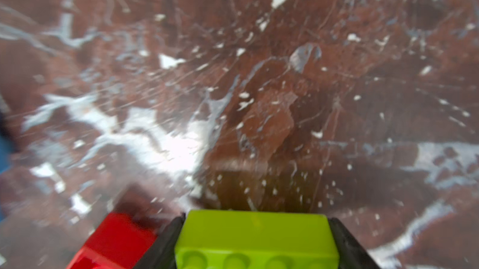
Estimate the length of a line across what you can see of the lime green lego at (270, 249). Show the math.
True size ≈ 6.1 cm
Opposite edges: (175, 249), (336, 249)
Apparent size = 336 - 175 = 161 px
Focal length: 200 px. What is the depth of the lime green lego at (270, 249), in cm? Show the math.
Distance = focal length × true size / apparent size = 200 × 6.1 / 161 = 7.6 cm
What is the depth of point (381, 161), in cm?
9.1
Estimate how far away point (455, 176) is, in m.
0.092
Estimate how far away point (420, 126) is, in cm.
8.5
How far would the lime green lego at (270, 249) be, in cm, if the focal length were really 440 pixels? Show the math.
Distance = focal length × true size / apparent size = 440 × 6.1 / 161 = 16.7 cm
